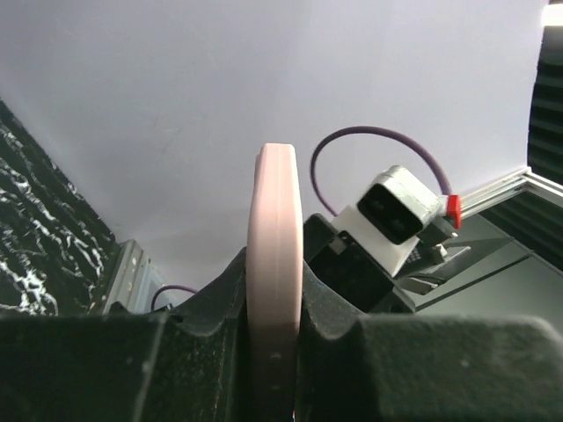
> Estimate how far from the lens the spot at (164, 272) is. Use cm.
82.4cm
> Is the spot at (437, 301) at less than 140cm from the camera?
no
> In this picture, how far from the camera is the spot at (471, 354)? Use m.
0.032m
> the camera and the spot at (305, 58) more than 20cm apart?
yes
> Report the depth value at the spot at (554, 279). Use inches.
109.1in
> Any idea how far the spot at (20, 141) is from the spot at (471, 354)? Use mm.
690mm
